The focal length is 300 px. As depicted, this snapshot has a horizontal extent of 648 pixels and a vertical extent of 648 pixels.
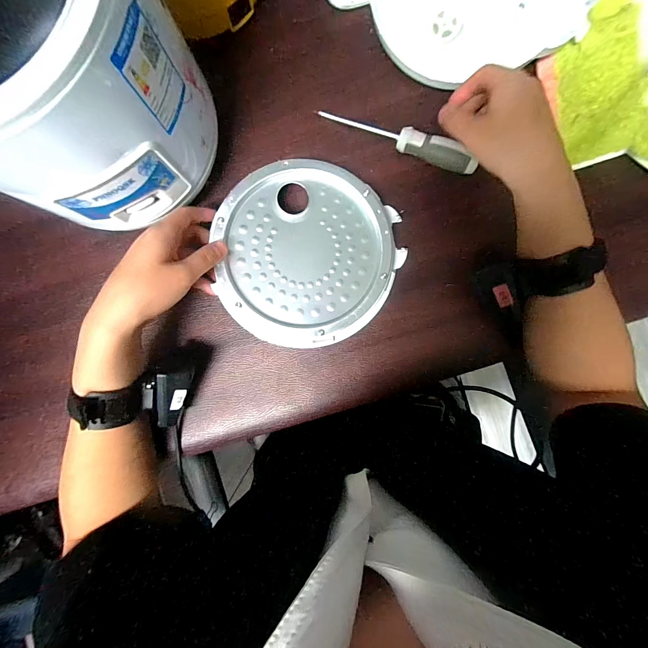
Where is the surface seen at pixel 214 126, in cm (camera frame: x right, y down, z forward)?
(-11.4, -20.6, 31.1)

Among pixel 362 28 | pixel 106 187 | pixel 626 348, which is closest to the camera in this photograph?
pixel 106 187

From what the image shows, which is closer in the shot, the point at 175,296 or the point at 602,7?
the point at 175,296

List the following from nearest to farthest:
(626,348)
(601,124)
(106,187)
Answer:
(106,187) < (626,348) < (601,124)

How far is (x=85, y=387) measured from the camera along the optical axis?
256 mm

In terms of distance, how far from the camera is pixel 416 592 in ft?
0.468

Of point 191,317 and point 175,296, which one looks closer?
point 175,296

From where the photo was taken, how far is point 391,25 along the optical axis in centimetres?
32.1

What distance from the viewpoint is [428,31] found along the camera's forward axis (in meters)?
0.318

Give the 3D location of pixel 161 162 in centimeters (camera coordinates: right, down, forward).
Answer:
(-13.8, -13.8, 25.4)

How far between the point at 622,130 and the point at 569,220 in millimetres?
168

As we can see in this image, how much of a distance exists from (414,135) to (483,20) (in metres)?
0.132

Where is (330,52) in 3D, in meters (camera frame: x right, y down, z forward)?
(0.008, -0.320, 0.353)

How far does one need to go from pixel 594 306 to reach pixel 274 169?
0.346m

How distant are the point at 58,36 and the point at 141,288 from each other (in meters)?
0.153

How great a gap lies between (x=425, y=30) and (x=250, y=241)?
29.1 centimetres

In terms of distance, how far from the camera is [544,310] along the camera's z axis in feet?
0.997

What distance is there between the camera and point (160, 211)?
0.299m

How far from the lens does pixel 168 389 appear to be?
294 mm

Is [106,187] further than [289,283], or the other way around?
[289,283]

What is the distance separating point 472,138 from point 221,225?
25.3 cm

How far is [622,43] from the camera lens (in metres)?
0.301

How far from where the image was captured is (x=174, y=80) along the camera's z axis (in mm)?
236
